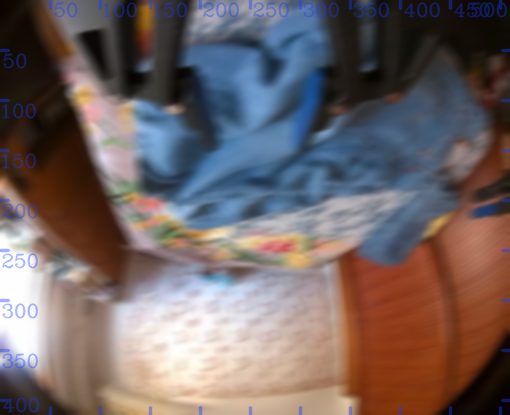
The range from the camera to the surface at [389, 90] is 6.0 centimeters.
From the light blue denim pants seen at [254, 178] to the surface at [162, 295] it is 205.7 centimeters.
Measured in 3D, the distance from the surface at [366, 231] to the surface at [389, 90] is 55.2 centimeters.
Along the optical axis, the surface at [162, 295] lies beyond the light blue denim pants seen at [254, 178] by 146.0 centimeters.
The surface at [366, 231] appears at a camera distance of 52.5 centimeters.
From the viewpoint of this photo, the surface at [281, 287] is 216.4 centimeters away.
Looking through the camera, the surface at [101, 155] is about 60.9 centimeters away.
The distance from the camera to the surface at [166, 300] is 171.6 centimeters.
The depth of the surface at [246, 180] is 26.9 centimeters.
